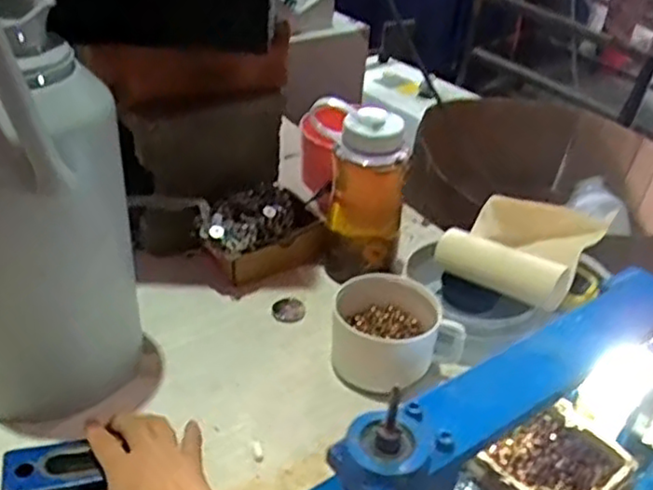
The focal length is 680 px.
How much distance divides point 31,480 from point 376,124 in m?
0.483

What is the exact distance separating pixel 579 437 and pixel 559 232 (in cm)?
28.6

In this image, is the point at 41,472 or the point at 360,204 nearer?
the point at 41,472

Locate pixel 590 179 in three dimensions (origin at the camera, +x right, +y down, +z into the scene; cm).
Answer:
(62.8, -15.6, 161.4)

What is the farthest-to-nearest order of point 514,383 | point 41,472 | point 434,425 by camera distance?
point 41,472 → point 514,383 → point 434,425

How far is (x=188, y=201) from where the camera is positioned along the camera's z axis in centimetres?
81.6

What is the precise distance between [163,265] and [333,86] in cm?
91.4

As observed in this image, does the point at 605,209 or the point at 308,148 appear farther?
the point at 605,209

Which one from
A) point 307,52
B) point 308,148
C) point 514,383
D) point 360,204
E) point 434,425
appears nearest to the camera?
point 434,425

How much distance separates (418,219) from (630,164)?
2.690 feet

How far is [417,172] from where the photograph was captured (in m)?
1.296

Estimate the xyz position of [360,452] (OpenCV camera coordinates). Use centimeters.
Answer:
(1.9, 11.9, 39.2)

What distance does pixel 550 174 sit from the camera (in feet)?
5.572

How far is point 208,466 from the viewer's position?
24.02 inches

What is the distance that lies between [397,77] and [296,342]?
1.402 meters

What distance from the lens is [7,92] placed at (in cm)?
45.4

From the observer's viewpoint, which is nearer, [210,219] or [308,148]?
[210,219]

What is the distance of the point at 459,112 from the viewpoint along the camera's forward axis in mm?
1696

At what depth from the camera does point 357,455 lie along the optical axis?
1.287 feet

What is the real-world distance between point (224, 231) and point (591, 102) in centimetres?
186.2

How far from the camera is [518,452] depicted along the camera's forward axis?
591 mm

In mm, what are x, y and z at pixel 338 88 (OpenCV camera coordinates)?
(29, -380, 1653)

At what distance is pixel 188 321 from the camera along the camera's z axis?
76.1 cm
